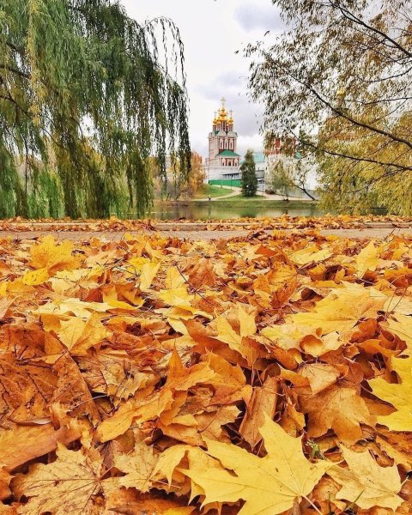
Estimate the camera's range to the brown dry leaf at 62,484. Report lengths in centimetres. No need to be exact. Somewhere near 59cm.
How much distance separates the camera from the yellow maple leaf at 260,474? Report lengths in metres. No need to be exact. Depth: 0.59m.
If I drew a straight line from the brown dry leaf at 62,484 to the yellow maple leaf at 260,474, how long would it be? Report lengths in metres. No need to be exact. It's about 0.22m.
